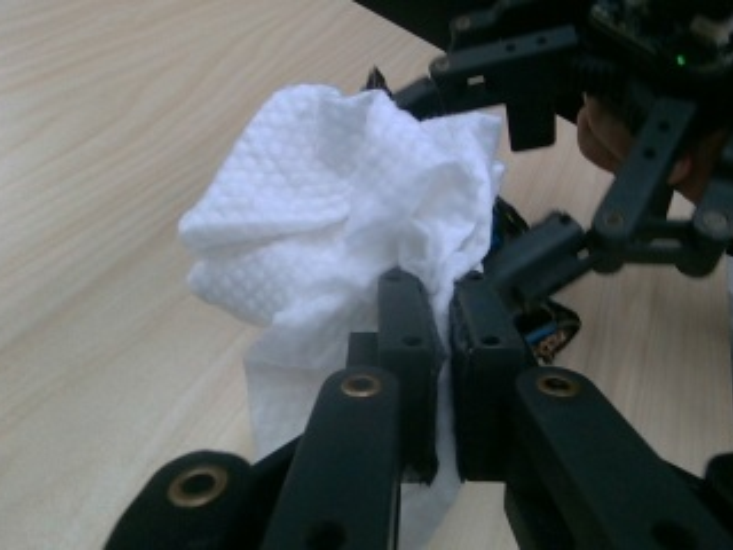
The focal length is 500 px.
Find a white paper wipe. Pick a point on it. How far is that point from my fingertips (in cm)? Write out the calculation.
Where the fingertips would meet: pixel (427, 284), depth ~ 11.2 cm
White paper wipe: pixel (351, 193), depth ~ 11.0 cm
Forward = object depth - fingertip depth = 11.0 - 11.2 = -0.2 cm
Right of the fingertips ~ -1.7 cm
Down from the fingertips ~ -2.0 cm
Straight-line distance = sqrt(forward**2 + right**2 + down**2) = sqrt((-0.2)**2 + (-1.7)**2 + (-2.0)**2) = 2.6 cm
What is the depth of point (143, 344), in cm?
19.0
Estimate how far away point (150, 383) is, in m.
0.18
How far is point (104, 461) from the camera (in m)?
0.16
